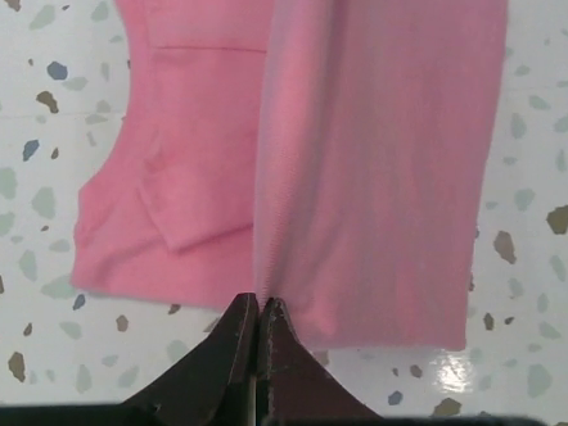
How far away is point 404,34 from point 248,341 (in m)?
0.252

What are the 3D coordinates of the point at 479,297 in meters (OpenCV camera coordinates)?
(0.121, 0.052, 0.306)

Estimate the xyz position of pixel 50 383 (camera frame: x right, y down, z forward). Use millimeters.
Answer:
(-148, 108, 315)

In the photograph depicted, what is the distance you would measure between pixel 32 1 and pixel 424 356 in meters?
0.355

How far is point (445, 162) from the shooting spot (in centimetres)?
30.8

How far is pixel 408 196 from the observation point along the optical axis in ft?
0.973

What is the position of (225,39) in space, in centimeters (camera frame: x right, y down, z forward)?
(-3.9, -11.7, 33.9)

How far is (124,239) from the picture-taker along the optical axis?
1.063ft

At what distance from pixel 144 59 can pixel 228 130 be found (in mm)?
77

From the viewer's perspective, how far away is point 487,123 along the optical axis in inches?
12.50

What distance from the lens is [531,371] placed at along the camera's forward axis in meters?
0.297

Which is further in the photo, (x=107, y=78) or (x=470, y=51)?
(x=107, y=78)

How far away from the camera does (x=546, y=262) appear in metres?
0.306

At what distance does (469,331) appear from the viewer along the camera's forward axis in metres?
0.303

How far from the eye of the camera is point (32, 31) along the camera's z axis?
0.349 m

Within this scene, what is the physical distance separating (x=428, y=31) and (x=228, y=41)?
0.427ft

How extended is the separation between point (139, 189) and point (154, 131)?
0.130ft

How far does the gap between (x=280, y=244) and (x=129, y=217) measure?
0.646 feet

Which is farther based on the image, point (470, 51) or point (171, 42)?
point (171, 42)

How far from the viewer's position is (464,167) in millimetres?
311

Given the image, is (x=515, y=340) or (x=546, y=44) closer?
(x=515, y=340)
